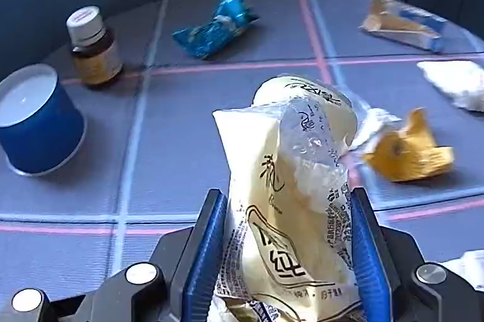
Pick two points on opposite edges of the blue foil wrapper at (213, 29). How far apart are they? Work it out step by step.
Real span ≈ 7.5 cm
Opposite edges: (185, 49), (247, 6)
Apparent span = √((247 - 185)² + (49 - 6)²) = 75 px
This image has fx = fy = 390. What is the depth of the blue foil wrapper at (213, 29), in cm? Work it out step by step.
Distance = focal length × real span / apparent span = 390 × 7.5 / 75 = 39.0 cm
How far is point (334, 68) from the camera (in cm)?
35.2
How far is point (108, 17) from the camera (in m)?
0.456
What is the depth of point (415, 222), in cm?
24.3
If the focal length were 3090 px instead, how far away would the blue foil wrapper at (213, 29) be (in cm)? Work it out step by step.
Distance = focal length × real span / apparent span = 3090 × 7.5 / 75 = 309.0 cm
